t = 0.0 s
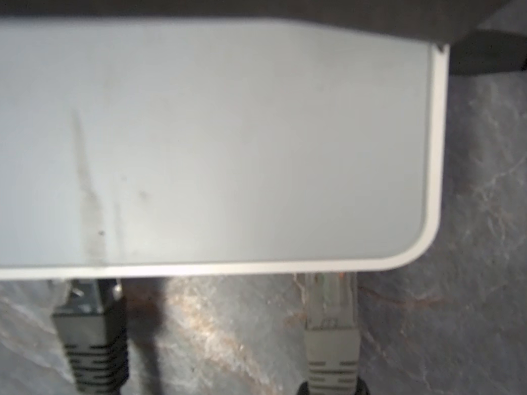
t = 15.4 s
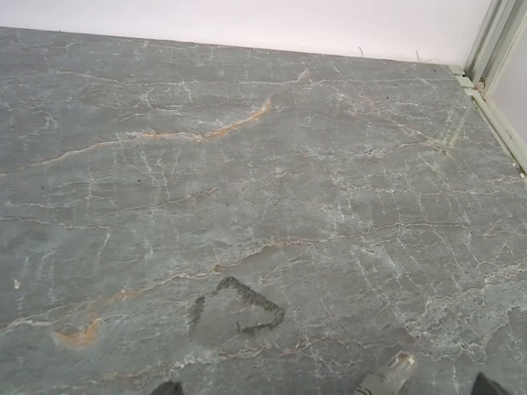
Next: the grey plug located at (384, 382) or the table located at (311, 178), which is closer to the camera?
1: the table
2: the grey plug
2
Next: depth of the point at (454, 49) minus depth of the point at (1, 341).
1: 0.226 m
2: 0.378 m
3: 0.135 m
1
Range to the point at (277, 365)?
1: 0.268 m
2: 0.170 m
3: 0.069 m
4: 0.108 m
2
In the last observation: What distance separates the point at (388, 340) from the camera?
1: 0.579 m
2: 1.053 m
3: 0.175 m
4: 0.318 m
3
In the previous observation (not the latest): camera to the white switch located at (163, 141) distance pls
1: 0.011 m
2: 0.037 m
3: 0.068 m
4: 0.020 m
3
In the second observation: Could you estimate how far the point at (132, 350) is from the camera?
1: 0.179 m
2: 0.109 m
1
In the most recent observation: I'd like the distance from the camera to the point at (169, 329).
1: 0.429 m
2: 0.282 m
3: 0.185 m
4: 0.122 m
3
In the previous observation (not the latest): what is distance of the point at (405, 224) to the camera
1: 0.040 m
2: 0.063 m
2
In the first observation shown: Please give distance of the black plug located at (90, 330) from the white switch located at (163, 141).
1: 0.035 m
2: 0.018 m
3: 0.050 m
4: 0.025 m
3
